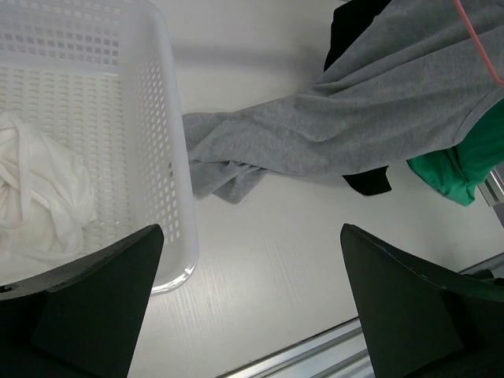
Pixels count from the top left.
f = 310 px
- Would the white basket at pixel (88,72) be right of centre in a horizontally flipped copy of this image?
a) no
b) yes
- b) yes
- Which border of the frame, right or left, lies nearest the cloth at pixel (408,90)?
a) left
b) right
- b) right
